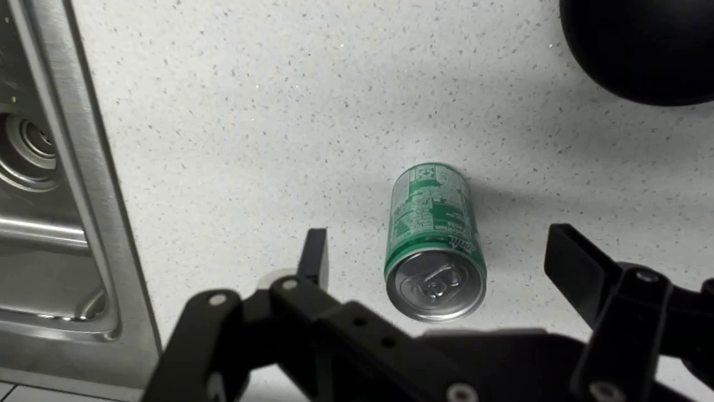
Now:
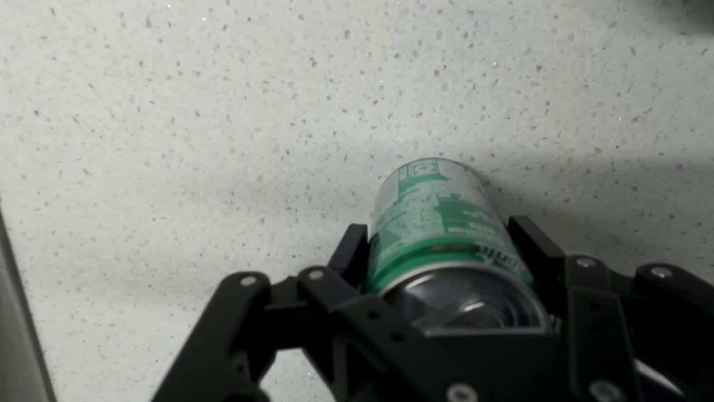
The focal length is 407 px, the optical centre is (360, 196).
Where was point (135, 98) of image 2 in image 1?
[221, 121]
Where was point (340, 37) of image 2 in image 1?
[366, 90]
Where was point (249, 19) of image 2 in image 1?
[303, 74]
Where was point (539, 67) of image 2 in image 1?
[498, 116]
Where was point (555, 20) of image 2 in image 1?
[511, 88]
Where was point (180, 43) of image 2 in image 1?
[254, 87]
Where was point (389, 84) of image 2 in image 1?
[397, 121]
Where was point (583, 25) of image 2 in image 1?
[529, 92]
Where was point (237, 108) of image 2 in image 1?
[292, 130]
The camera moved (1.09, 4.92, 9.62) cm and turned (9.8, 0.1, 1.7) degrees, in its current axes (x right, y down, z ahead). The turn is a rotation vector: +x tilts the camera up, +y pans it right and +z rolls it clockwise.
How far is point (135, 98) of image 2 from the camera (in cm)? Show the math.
In image 1: (221, 121)
Lens distortion: small
Corrected for the turn = (221, 121) rotated by (-9.8, -0.1, -1.7) degrees = (221, 195)
Shift in y = 195 - 98 = 97 px
Pixels from centre = 195 - 196 = -1 px
Depth = (focal length × move down - pixels from centre × move ahead) / shift = (407 × 4.92 - (-1) × 9.62) / 97 = (2002.44 - (-9.62)) / 97 = 2012.06 / 97 = 20.7 cm
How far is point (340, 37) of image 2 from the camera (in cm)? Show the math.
In image 1: (366, 90)
Lens distortion: small
Corrected for the turn = (366, 90) rotated by (-9.8, -0.1, -1.7) degrees = (363, 162)
Shift in y = 162 - 37 = 125 px
Pixels from centre = 162 - 196 = -34 px
Depth = (focal length × move down - pixels from centre × move ahead) / shift = (407 × 4.92 - (-34) × 9.62) / 125 = (2002.44 - (-327.08)) / 125 = 2329.52 / 125 = 18.6 cm
